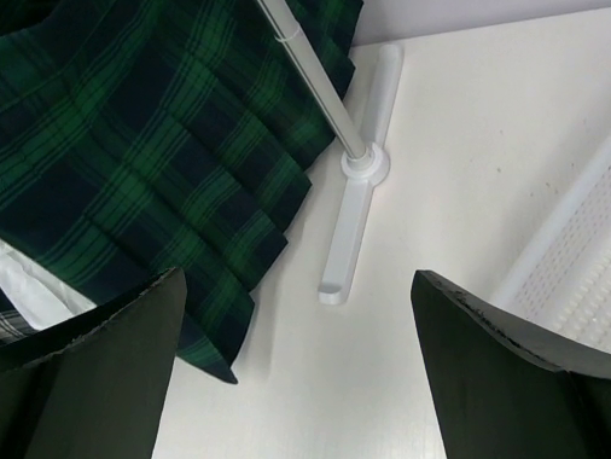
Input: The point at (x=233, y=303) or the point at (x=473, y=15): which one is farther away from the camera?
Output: The point at (x=473, y=15).
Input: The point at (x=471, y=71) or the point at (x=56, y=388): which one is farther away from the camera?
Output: The point at (x=471, y=71).
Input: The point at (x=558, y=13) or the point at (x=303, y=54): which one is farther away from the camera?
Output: The point at (x=558, y=13).
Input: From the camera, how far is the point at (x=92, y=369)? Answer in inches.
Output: 3.3 inches.
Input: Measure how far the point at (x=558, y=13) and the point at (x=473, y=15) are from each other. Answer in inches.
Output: 4.4 inches.
